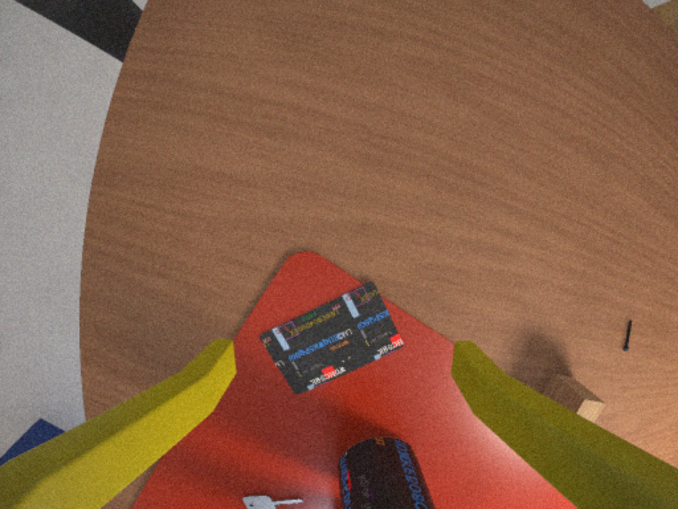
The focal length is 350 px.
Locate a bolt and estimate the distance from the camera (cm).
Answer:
(628,334), 25.3 cm

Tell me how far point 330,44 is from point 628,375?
41.9 centimetres

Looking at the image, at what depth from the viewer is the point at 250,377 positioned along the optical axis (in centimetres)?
23.5

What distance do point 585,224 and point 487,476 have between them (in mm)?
250

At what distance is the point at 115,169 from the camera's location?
0.203 metres

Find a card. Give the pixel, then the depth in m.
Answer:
[333,339], 0.232 m

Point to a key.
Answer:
(265, 501)

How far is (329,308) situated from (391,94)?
0.144m

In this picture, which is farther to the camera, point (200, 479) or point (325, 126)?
point (200, 479)

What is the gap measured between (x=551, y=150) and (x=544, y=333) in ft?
0.475

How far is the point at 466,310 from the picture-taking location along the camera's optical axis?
238 mm

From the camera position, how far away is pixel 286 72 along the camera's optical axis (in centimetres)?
20.0

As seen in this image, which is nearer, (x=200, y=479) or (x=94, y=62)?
(x=200, y=479)

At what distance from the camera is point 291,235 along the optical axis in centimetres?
22.0

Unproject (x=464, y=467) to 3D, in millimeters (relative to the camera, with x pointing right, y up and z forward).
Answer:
(115, -196, 267)

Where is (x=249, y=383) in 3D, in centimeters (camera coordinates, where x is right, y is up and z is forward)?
(-6.5, -9.3, 23.6)

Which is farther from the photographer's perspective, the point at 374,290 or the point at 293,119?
the point at 374,290

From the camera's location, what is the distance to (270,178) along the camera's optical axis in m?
0.212

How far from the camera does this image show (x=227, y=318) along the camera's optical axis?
0.228 metres

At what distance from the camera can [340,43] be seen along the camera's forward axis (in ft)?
0.649
